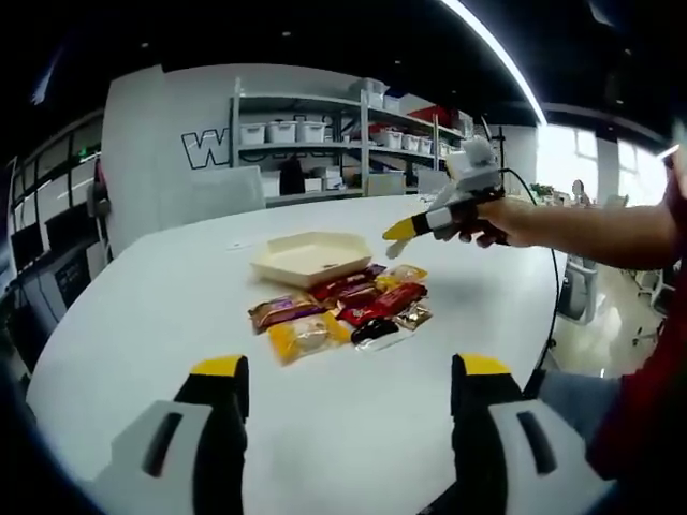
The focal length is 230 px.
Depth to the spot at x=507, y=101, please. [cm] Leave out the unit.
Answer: 301.0
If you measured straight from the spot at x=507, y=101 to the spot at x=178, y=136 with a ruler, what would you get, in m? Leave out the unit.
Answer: 5.781
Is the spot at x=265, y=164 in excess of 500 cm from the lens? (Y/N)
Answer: N
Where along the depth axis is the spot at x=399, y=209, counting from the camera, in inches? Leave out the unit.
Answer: 39.1
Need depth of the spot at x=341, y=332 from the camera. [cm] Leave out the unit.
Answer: 22.5
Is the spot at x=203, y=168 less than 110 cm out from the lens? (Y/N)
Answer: N
